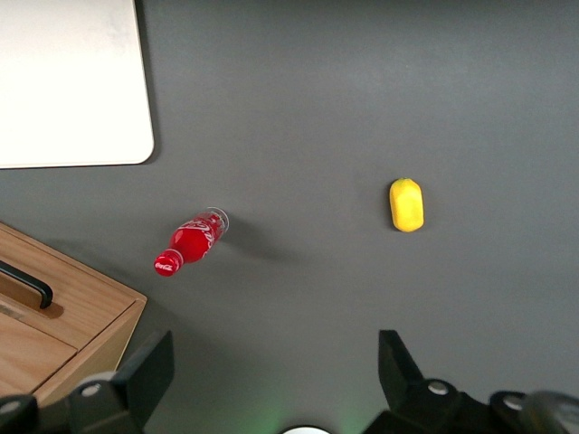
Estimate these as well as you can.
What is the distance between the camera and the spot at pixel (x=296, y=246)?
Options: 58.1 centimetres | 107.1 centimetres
58.1 centimetres

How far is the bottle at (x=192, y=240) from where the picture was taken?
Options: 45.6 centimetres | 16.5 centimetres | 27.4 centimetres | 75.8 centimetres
45.6 centimetres

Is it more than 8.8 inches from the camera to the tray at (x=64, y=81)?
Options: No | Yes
Yes

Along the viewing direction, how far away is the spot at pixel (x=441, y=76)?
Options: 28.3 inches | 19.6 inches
19.6 inches

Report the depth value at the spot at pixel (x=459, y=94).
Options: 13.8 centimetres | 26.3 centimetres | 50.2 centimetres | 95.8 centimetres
50.2 centimetres

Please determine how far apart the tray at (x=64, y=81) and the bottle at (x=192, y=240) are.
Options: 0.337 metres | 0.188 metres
0.337 metres

